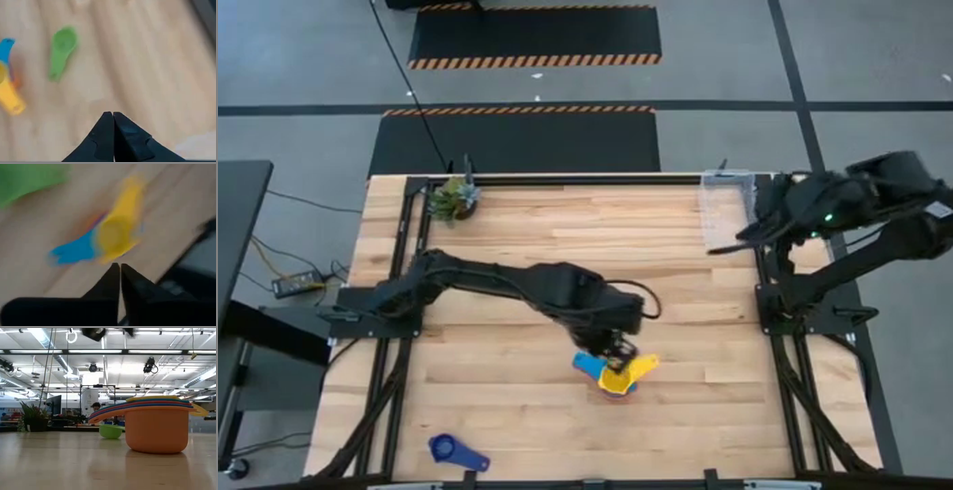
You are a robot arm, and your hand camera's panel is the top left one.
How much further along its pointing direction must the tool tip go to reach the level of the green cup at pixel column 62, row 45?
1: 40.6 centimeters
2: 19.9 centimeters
1

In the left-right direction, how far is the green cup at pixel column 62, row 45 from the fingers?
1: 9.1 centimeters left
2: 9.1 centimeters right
1

